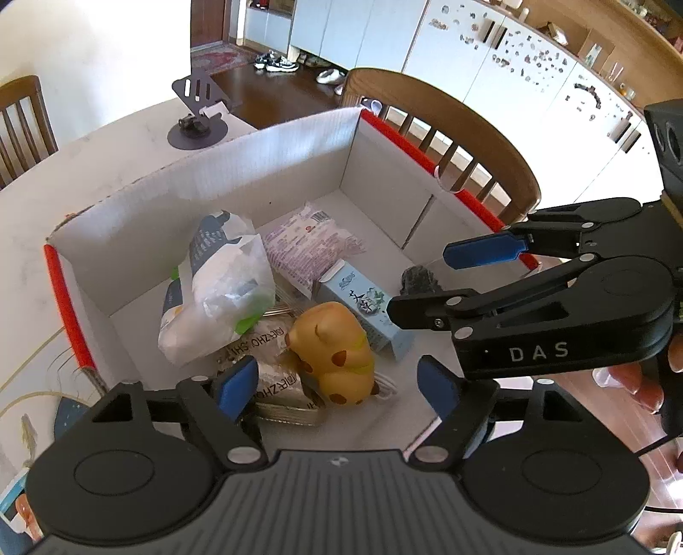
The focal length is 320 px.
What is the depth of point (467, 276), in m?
0.269
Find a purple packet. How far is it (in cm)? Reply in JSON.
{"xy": [305, 248], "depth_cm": 24.4}
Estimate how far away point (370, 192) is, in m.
0.310
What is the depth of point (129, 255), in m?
0.200
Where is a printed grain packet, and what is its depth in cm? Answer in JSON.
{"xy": [272, 372], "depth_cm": 19.7}
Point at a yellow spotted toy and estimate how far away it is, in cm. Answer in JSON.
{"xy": [337, 341], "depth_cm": 19.4}
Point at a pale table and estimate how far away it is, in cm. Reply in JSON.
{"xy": [85, 170], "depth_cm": 29.4}
